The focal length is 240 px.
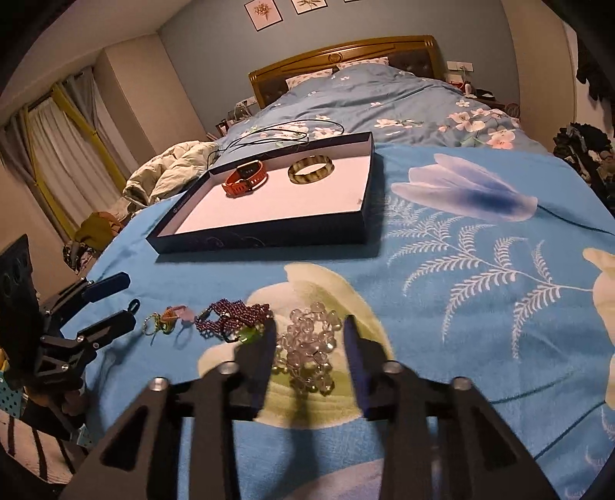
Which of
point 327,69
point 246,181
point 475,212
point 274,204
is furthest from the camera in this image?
point 327,69

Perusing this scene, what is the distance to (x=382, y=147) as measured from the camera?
291 mm

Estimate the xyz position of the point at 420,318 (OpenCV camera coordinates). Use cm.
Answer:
(6.7, 3.1, 12.9)

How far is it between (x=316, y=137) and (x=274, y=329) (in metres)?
0.786

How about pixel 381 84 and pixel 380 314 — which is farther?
pixel 381 84

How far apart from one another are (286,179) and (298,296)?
20.0 cm

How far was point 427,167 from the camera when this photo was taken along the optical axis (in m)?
0.234

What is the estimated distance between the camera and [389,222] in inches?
7.66

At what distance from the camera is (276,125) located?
778mm

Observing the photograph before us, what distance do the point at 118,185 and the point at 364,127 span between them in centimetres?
263.1

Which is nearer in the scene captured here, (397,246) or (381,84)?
(397,246)

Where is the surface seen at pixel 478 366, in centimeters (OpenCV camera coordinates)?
(9.3, 5.5, 9.5)

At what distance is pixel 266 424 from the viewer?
0.114 meters

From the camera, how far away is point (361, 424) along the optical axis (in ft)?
0.328

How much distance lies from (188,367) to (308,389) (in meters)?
0.102

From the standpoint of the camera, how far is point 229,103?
84.97 inches

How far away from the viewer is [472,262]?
14.1cm
